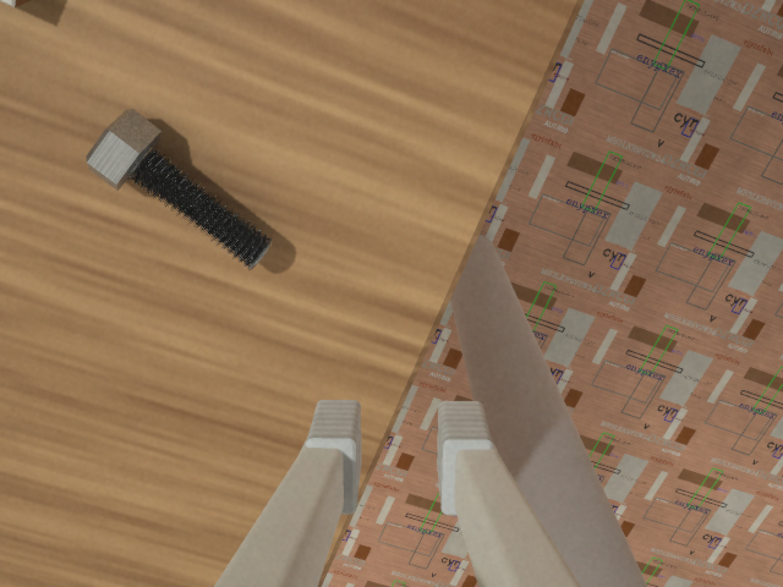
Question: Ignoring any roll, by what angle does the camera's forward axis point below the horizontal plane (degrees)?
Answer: ~67 deg

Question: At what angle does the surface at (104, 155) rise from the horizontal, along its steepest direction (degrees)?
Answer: ~0 deg

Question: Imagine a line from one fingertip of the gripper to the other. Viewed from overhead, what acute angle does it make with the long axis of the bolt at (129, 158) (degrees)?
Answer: ~41 deg

